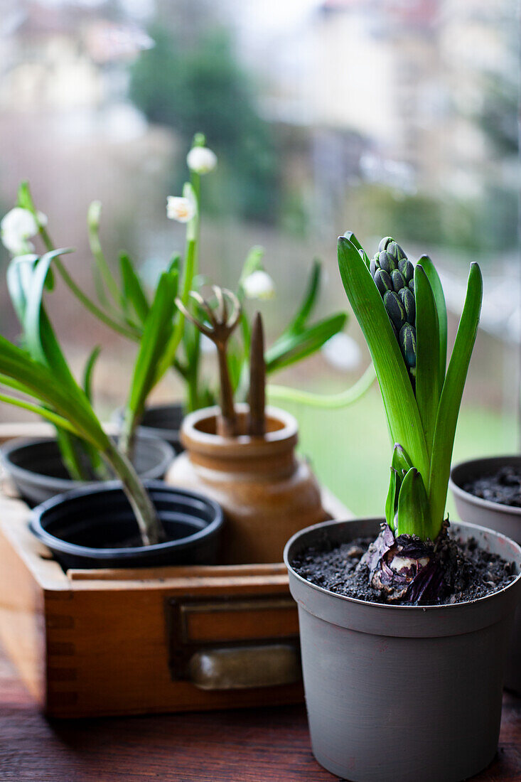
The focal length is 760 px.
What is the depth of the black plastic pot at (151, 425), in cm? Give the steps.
Edges: (113, 417), (183, 417)
Actual size ≈ 9.9 cm
Size in pixels = 183 − 113 = 70 px
Distance from the camera = focal length × actual size ÷ size in pixels = 760 × 9.9 ÷ 70 = 107.5 cm
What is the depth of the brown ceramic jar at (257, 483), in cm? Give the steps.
Edges: (167, 481), (317, 482)
Actual size ≈ 13.9 cm
Size in pixels = √((317 − 167)² + (482 − 481)²) = 150 px
Distance from the camera = focal length × actual size ÷ size in pixels = 760 × 13.9 ÷ 150 = 70.4 cm
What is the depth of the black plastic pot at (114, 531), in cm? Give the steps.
Edges: (29, 527), (224, 521)
Actual size ≈ 17.9 cm
Size in pixels = √((224 − 29)² + (527 − 521)²) = 195 px
Distance from the camera = focal length × actual size ÷ size in pixels = 760 × 17.9 ÷ 195 = 69.8 cm
